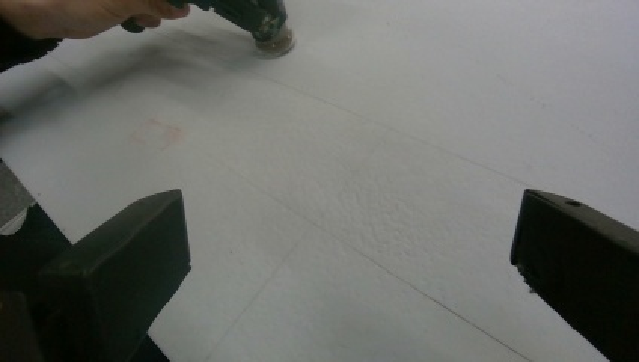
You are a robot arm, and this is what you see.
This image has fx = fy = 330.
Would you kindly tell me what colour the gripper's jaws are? The gripper's jaws are black.
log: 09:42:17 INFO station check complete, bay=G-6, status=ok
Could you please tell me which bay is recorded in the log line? Bay G-6
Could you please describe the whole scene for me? A pale, mostly bare surface with thin lines across it fills most of the view, and two dark gripper jaws reach in from the left and right. At the top, a hand is beside a dark tool-like object with a rounded end that touches or hovers near the surface. There is a faint reddish mark on the left part of the surface.
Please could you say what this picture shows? It shows a gripper's view of a pale, nearly empty surface, with a person's hand and a dark tool-like object at the top.
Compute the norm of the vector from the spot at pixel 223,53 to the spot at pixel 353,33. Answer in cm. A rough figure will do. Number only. 13
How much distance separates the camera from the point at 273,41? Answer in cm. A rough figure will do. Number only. 30
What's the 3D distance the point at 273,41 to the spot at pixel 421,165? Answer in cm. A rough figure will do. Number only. 18
